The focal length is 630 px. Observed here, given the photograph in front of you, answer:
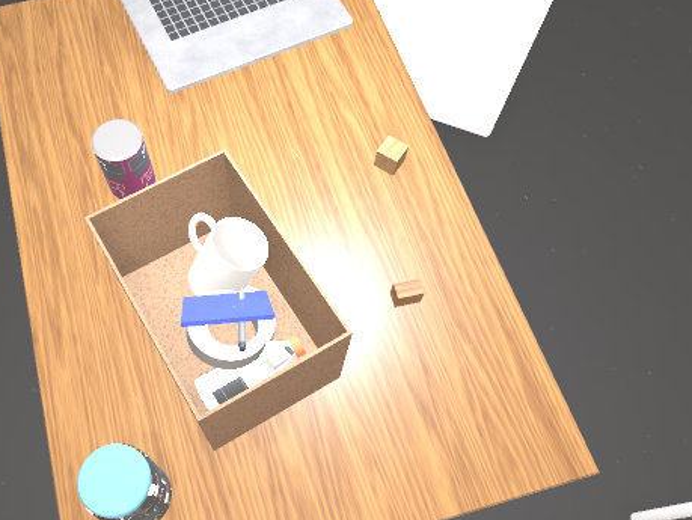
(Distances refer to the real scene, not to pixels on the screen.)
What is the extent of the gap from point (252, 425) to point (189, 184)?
0.331 meters

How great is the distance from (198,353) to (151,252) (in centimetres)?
21.5

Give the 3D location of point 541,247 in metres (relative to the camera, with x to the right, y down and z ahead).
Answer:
(0.549, -0.028, 1.900)

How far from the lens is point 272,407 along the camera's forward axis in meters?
0.790

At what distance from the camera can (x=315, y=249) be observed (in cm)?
96.0

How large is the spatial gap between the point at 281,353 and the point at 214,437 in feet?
0.439

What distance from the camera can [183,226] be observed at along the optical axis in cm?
89.8

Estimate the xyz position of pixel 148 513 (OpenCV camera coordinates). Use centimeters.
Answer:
(-22.7, 29.1, 67.9)

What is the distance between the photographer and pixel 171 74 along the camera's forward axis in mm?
1080

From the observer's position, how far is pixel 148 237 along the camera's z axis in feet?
2.841

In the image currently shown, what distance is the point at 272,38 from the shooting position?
1135 mm

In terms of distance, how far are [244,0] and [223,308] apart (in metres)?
0.678

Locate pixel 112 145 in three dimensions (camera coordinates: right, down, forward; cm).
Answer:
(-33.4, -16.3, 88.4)

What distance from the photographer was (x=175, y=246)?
0.927 metres

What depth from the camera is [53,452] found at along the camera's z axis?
77.9 cm

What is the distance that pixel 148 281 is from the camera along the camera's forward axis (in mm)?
906
